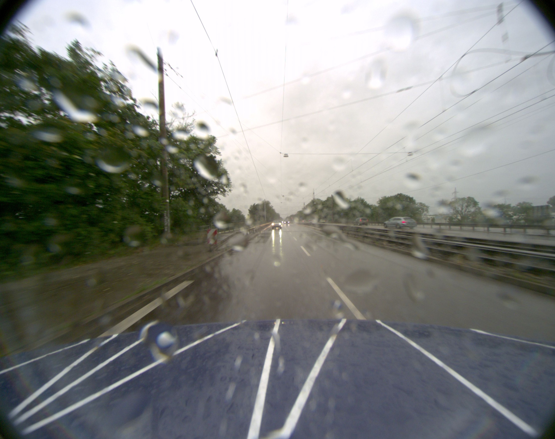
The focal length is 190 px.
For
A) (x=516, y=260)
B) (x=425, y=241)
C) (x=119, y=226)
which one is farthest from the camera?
(x=425, y=241)

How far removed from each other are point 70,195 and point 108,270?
2602mm

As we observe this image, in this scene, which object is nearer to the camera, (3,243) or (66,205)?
(3,243)

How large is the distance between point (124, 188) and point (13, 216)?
2.81 meters

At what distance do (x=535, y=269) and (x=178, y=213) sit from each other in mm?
15869

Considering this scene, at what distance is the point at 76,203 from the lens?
6708mm

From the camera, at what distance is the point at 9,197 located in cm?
486

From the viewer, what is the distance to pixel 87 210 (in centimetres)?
691

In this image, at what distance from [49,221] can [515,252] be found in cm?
1708

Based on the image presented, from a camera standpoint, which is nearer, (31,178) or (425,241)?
(31,178)

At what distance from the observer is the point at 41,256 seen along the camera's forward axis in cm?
575

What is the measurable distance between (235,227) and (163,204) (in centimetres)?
1717

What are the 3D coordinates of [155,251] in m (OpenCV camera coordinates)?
(-6.57, 1.57, 10.44)

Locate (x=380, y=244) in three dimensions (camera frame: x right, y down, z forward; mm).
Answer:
(5811, 1310, 11087)

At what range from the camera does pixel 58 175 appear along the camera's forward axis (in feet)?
18.8

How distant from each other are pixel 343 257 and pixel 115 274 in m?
8.31

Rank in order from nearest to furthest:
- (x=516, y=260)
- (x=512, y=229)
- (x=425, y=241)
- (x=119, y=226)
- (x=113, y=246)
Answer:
(x=516, y=260)
(x=119, y=226)
(x=113, y=246)
(x=425, y=241)
(x=512, y=229)

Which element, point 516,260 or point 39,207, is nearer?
point 39,207

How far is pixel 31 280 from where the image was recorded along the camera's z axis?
539 cm

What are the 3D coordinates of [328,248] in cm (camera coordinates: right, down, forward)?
(283, 153, 1094)

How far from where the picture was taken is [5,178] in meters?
4.84

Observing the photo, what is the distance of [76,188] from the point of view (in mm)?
6225

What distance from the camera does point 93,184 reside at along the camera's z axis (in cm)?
670
